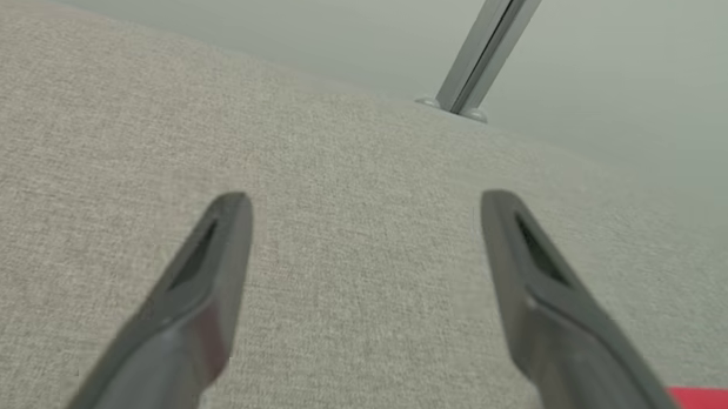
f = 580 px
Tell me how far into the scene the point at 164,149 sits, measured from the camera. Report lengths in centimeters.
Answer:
Around 26.5 centimeters.
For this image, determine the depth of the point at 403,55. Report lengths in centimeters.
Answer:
Around 67.5 centimeters.
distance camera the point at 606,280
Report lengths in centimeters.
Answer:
Around 30.9 centimeters.
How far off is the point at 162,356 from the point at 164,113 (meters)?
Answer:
Around 0.234 meters.
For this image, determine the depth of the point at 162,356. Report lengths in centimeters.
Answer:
Around 7.6 centimeters.
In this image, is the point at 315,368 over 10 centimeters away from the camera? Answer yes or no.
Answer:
Yes.
